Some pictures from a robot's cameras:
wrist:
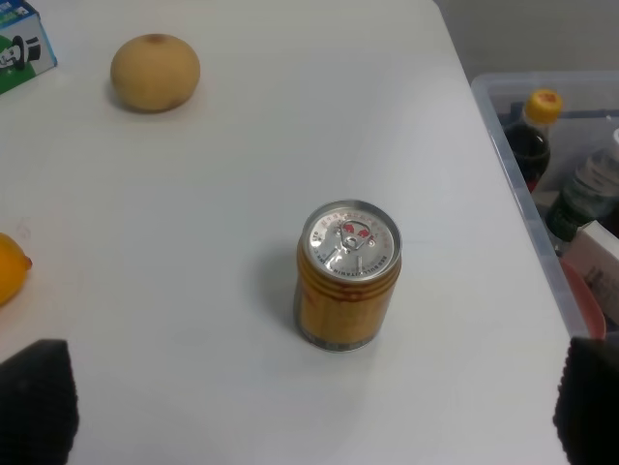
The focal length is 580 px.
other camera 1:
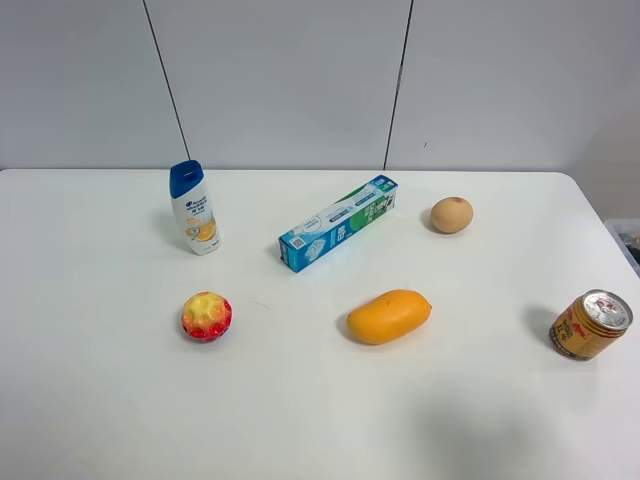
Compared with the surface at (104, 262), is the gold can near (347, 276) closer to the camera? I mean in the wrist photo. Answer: yes
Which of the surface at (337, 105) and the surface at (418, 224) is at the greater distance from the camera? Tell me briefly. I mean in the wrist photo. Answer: Looks like the surface at (337, 105).
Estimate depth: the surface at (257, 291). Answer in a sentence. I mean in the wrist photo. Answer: It's about 42.7cm away.
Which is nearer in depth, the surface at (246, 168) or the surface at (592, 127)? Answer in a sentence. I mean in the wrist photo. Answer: The surface at (246, 168) is closer.
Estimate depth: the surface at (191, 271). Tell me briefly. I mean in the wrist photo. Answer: About 43.4cm.
